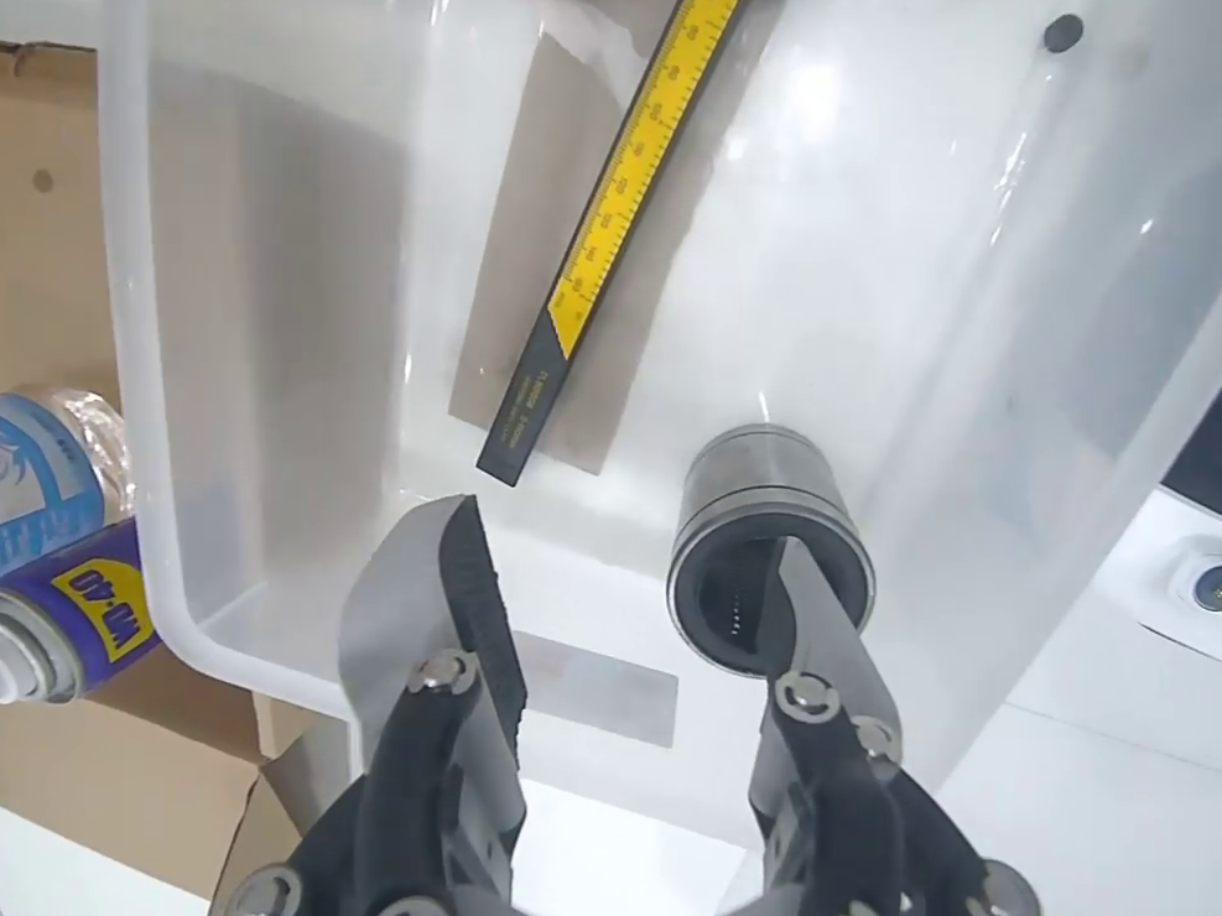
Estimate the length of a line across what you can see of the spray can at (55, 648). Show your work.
Actual span ≈ 4.3 cm
Edges: (18, 568), (79, 698)
Span in pixels = √((79 − 18)² + (698 − 568)²) = 144 px
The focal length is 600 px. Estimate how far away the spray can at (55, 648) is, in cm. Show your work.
Depth = focal length × actual span / span in pixels = 600 × 4.3 / 144 = 17.9 cm
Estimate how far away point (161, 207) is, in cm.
10.7
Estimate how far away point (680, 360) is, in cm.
19.3
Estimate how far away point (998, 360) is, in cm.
17.7
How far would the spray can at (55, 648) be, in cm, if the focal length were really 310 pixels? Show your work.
Depth = focal length × actual span / span in pixels = 310 × 4.3 / 144 = 9.3 cm
